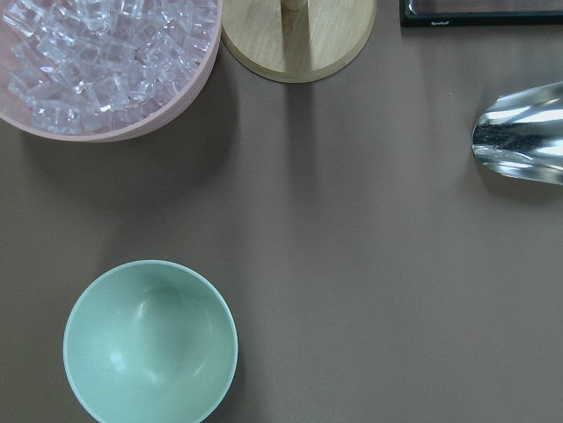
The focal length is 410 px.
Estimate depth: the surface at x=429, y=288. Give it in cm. It's about 36.3 cm away.
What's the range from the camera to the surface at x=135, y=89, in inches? It's 12.5 in away.
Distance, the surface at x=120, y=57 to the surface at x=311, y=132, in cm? It's about 17.1 cm.
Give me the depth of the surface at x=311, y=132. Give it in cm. About 37.3 cm from the camera.
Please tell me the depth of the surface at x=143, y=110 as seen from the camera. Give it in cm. It's 31.1 cm away.
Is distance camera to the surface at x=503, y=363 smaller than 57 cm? yes
